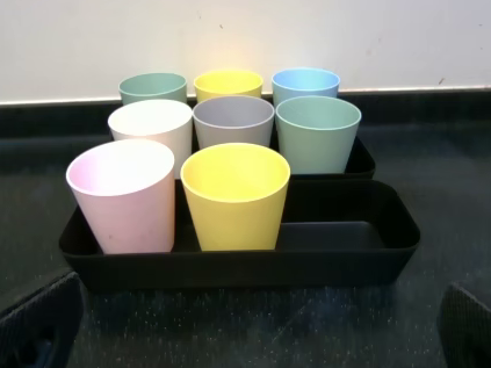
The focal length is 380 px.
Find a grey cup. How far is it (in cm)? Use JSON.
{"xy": [233, 117], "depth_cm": 37.1}
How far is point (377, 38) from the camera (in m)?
0.452
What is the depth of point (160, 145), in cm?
28.9
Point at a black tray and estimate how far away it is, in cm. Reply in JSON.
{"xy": [362, 213], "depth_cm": 33.7}
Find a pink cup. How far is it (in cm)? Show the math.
Position in the image: (121, 172)
Edges: (120, 141), (120, 252)
Span in pixels = 252 − 141 = 111 px
Real span ≈ 8.6 cm
Distance = focal length × real span ÷ span in pixels = 380 × 8.6 ÷ 111 = 29.4 cm
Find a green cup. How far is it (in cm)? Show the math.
Position in the image: (316, 118)
Edges: (279, 135), (355, 135)
Span in pixels = 355 − 279 = 76 px
Real span ≈ 6.6 cm
Distance = focal length × real span ÷ span in pixels = 380 × 6.6 ÷ 76 = 33.0 cm
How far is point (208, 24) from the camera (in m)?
0.437
